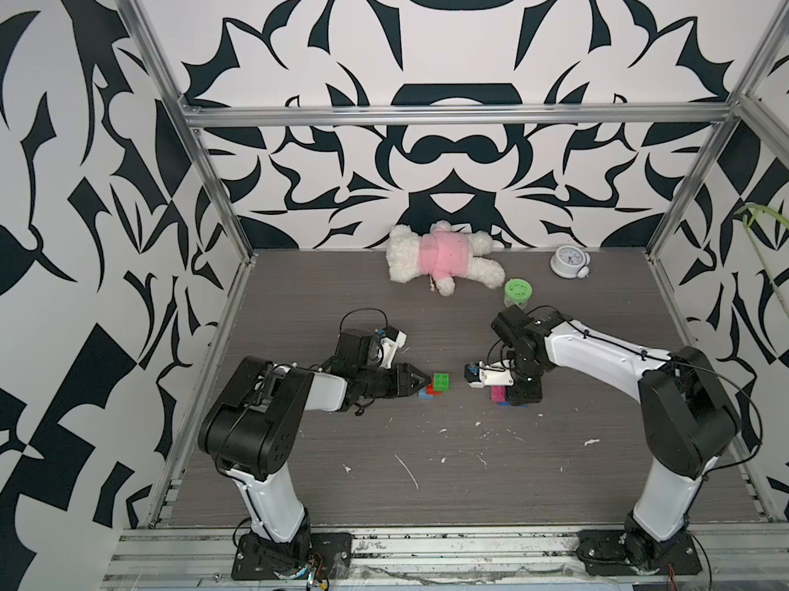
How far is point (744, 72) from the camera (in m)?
0.891
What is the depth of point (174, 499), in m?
0.820
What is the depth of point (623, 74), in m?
0.904
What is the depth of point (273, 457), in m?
0.494
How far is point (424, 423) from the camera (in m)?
0.915
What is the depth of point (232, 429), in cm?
46.1
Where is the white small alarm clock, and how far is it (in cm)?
(570, 261), 116.0 cm
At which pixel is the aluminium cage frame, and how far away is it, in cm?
(767, 581), 73.5 cm
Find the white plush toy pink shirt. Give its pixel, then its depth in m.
(442, 256), 1.098 m
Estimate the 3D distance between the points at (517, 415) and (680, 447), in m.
0.458
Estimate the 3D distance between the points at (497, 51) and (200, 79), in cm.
61.8
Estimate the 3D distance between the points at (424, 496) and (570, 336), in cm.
42.9
